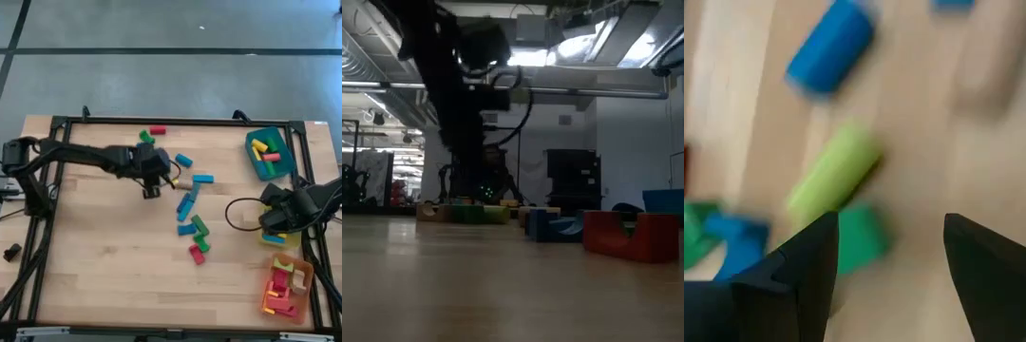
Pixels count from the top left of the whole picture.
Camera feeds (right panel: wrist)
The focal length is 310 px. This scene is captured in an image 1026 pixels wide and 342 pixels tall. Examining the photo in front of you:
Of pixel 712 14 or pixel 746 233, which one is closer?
pixel 746 233

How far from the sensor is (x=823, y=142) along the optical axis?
20.2cm

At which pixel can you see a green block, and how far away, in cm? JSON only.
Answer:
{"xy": [859, 237], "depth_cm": 15.5}

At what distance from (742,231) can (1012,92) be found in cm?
17.3

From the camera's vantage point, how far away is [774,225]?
210 millimetres

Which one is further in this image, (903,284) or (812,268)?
(903,284)

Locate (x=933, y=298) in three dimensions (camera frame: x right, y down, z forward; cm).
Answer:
(4.3, 7.1, 16.8)

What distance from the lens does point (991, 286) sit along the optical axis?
0.239 feet

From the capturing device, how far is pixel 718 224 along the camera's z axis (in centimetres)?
19.0

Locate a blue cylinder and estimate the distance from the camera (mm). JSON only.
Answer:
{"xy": [829, 46], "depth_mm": 177}

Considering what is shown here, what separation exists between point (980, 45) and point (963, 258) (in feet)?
0.349

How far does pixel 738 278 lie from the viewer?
63 mm

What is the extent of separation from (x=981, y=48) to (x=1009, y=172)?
0.210 ft

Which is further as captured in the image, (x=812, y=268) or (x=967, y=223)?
(x=967, y=223)

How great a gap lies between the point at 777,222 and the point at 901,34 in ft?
0.478

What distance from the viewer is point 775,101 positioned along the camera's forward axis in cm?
21.9

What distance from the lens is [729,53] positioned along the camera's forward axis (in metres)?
0.239

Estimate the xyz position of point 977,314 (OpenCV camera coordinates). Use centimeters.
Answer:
(3.2, 3.8, 8.0)

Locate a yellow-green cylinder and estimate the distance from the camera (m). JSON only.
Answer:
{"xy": [833, 171], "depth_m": 0.167}

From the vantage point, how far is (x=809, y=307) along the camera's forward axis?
0.231ft
